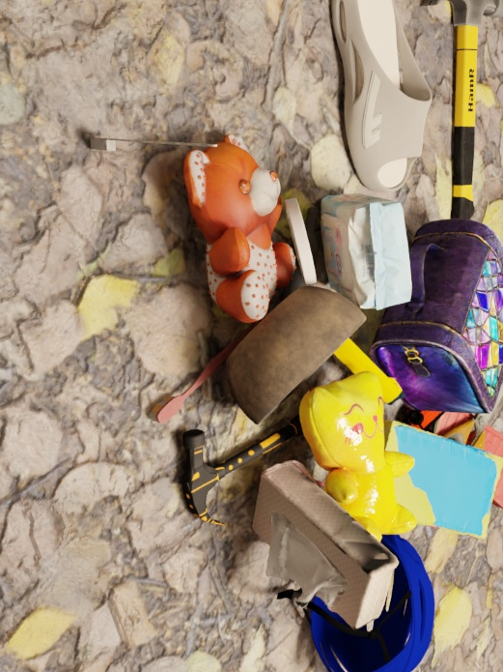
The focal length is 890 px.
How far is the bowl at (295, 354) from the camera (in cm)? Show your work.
Endpoints: (234, 400), (345, 296)
Physical size: about 15.9 cm
Size in the image = sqrt((345 - 234)^2 + (400 - 296)^2) = 152 px
Depth = focal length * physical size / size in the image = 890 * 15.9 / 152 = 93.1 cm
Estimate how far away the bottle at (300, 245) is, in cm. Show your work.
Endpoints: (294, 197), (297, 290)
Physical size: about 10.5 cm
Size in the image = sqrt((297 - 294)^2 + (290 - 197)^2) = 93 px
Depth = focal length * physical size / size in the image = 890 * 10.5 / 93 = 100.5 cm
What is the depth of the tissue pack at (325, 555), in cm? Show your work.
Endpoints: (259, 482), (387, 607)
Physical size: about 19.2 cm
Size in the image = sqrt((387 - 259)^2 + (607 - 482)^2) = 179 px
Depth = focal length * physical size / size in the image = 890 * 19.2 / 179 = 95.5 cm
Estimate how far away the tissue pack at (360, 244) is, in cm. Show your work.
Endpoints: (366, 194), (366, 309)
Physical size: about 12.9 cm
Size in the image = 309 - 194 = 115 px
Depth = focal length * physical size / size in the image = 890 * 12.9 / 115 = 99.8 cm
